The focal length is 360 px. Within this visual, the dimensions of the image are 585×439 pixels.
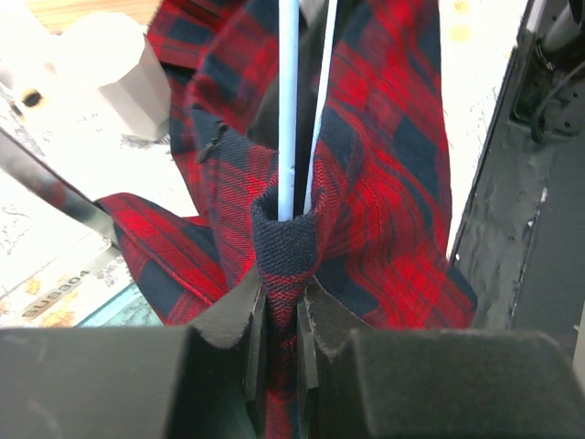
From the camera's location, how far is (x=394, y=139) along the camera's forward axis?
243 mm

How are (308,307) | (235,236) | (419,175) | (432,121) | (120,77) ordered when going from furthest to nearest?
(120,77) → (432,121) → (419,175) → (235,236) → (308,307)

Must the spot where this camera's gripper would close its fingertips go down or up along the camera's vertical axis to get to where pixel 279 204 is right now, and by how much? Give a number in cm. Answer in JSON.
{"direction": "up", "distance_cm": 2.4}

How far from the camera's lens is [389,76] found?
259mm

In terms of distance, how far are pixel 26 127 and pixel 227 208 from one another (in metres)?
0.43

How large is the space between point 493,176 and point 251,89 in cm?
26.8

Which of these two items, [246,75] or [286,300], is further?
[246,75]

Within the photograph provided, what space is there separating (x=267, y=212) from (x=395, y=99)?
0.19 m

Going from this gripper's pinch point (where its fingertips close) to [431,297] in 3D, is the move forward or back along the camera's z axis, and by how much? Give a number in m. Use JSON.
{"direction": "forward", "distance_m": 0.065}

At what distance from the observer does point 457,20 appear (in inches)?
17.35

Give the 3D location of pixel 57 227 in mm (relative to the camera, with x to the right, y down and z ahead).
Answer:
(-252, 5, 392)

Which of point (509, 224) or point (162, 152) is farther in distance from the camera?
point (162, 152)

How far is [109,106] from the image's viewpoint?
0.34 meters

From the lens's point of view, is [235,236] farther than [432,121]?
No

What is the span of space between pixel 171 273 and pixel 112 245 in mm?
179

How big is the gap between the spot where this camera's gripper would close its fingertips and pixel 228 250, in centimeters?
2.4

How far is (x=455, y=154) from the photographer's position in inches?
15.09

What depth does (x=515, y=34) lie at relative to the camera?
0.43 metres

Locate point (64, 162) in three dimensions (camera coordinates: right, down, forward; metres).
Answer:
(-0.260, -0.071, 0.418)

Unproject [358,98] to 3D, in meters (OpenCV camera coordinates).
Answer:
(0.048, -0.081, 0.233)

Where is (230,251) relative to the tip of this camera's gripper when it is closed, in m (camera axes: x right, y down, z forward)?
(-0.022, -0.005, 0.005)

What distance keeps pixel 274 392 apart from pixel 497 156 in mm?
375

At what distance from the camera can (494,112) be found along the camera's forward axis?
1.302 feet

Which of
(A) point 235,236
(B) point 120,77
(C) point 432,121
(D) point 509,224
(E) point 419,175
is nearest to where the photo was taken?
(A) point 235,236

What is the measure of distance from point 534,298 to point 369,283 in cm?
24.1

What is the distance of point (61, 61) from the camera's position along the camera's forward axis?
1.049 ft

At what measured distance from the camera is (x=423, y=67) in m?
0.29
